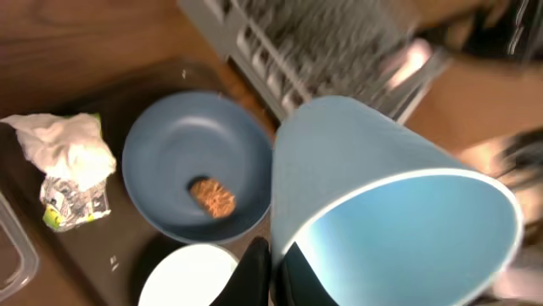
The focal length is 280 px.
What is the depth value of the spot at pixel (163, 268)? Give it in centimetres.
It's 30.2 centimetres away.
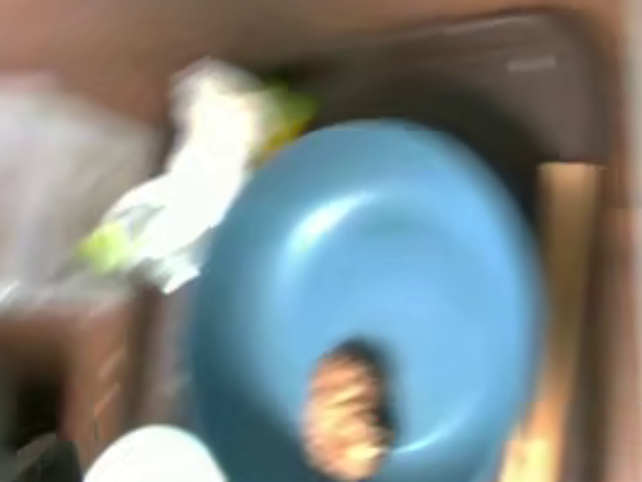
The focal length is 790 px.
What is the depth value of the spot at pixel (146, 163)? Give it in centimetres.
It's 52.8 centimetres away.
